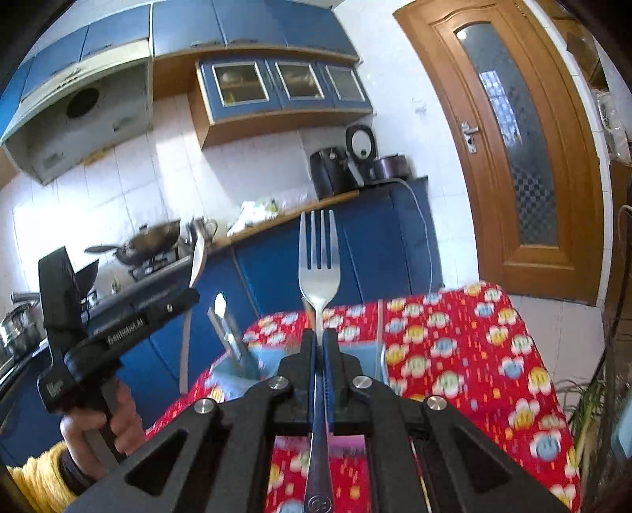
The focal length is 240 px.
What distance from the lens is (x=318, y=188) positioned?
4.299 feet

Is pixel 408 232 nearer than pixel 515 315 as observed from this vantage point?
No

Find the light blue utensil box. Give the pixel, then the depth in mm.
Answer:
(241,367), 280 mm

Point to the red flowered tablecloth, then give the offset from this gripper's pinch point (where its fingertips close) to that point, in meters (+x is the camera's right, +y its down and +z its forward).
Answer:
(466, 355), offset (0.201, 0.073, 0.139)

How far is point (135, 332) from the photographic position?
12.7 centimetres

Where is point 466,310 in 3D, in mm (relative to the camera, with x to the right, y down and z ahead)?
(259, 63, 359)

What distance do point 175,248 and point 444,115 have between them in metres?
1.555

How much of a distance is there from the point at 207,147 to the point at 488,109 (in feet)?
5.016

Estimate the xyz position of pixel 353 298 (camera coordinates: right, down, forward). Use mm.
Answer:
(164, 108, 1078)

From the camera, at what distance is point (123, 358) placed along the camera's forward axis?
56.2 cm

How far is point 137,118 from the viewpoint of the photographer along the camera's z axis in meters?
0.739

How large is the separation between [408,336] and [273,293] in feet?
1.908

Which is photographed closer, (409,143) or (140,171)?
(140,171)

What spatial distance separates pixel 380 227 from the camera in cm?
115.1

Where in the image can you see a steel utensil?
(224, 327)

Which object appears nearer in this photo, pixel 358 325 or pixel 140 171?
pixel 358 325

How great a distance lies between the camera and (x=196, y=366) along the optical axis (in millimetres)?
712

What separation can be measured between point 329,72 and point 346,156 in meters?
0.639

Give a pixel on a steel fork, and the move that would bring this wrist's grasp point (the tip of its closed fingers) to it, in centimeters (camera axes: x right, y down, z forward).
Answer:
[319,285], offset (0.1, -3.0, 0.8)

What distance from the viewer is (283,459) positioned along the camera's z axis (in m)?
0.213

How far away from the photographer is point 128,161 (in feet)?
2.847
